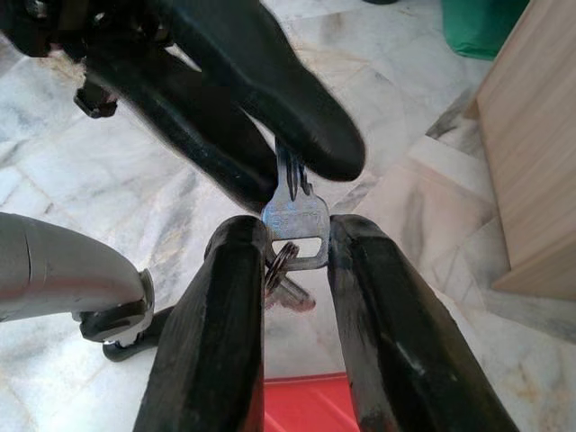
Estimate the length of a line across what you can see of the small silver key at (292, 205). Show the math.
Real size ≈ 1.7 cm
Opposite edges: (265, 208), (325, 203)
Size in the image = sqrt((325 - 265)^2 + (208 - 203)^2) = 60 px
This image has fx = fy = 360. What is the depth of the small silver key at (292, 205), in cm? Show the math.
Distance from the camera = focal length * real size / size in the image = 360 * 1.7 / 60 = 10.2 cm
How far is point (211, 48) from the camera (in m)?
0.08
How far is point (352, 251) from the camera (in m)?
0.08
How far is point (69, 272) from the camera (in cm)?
34.8
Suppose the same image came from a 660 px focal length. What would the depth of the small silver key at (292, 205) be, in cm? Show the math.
Distance from the camera = focal length * real size / size in the image = 660 * 1.7 / 60 = 18.7 cm
